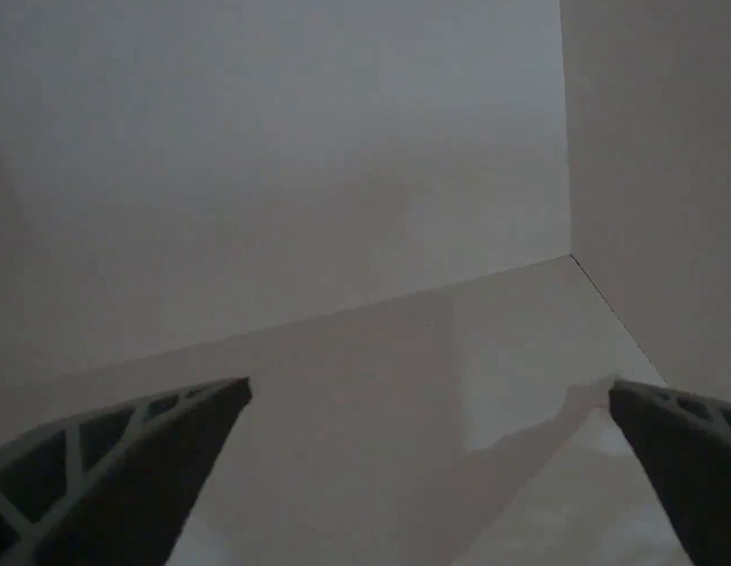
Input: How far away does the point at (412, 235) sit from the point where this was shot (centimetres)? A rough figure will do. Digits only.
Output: 51
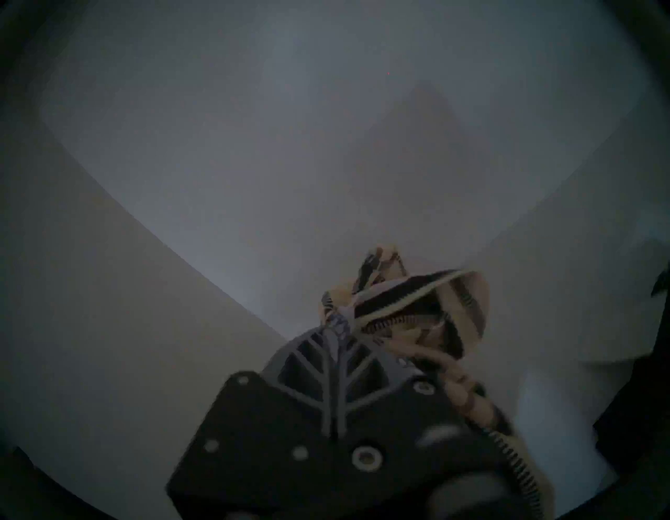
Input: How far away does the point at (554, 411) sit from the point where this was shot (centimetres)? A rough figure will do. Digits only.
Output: 19
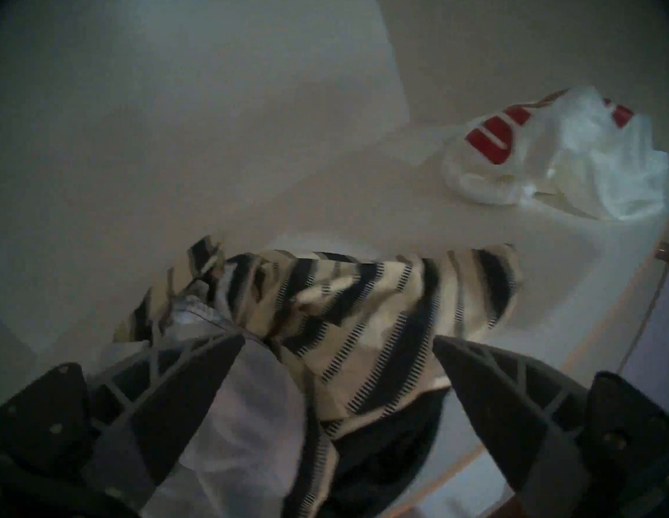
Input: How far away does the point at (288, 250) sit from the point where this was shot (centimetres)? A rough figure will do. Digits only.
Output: 38
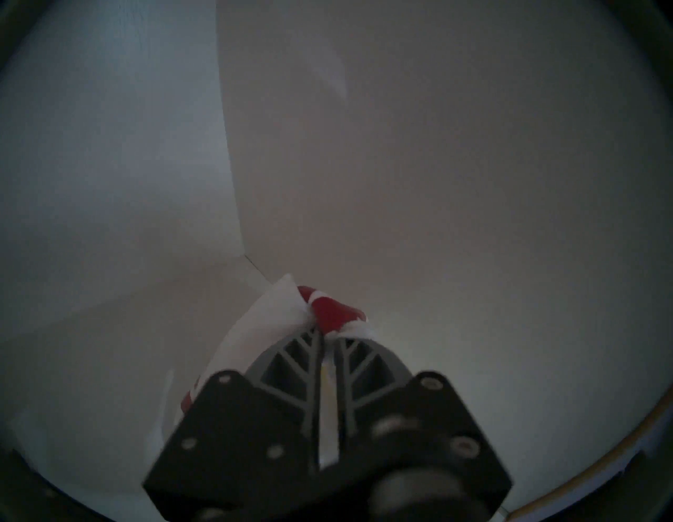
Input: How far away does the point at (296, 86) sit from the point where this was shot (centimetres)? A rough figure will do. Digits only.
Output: 21
